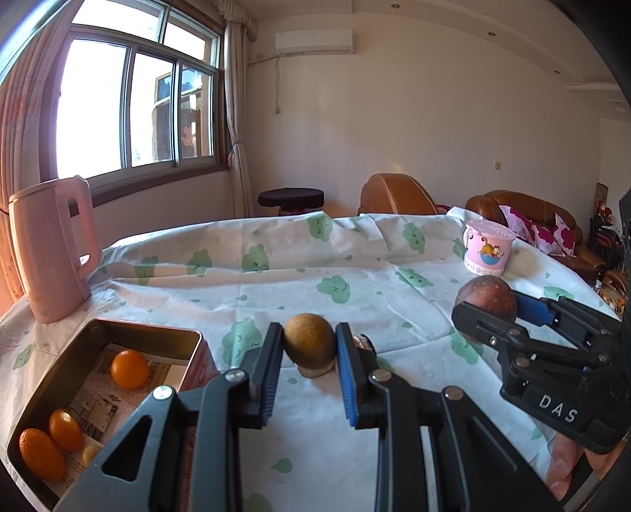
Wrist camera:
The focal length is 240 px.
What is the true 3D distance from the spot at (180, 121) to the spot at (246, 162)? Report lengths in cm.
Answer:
about 86 cm
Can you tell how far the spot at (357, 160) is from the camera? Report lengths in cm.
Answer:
about 223 cm
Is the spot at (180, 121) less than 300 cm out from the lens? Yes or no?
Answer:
yes
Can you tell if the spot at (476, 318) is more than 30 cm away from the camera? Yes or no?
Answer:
no
